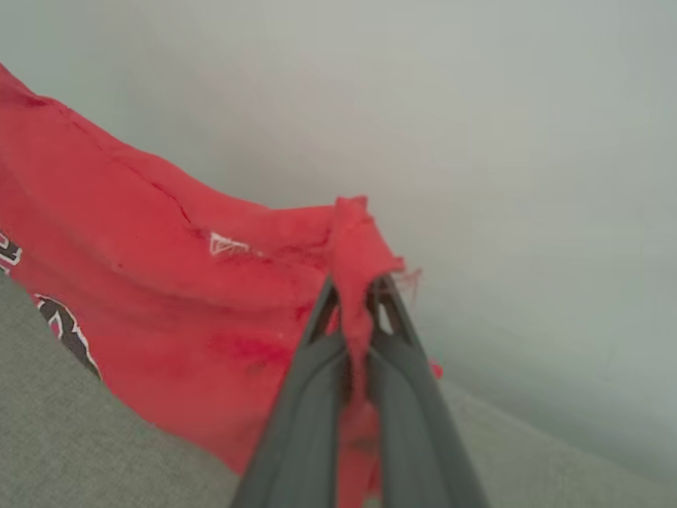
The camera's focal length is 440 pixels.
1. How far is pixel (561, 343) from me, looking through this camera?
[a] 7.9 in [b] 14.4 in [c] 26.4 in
b
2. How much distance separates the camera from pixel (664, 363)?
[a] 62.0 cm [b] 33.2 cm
b
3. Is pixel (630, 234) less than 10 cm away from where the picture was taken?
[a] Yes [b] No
b
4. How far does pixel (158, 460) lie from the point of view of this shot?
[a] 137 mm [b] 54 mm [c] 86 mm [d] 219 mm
d
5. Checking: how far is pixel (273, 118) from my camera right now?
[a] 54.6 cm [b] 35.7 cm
b
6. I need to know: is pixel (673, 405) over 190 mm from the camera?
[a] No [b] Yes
b
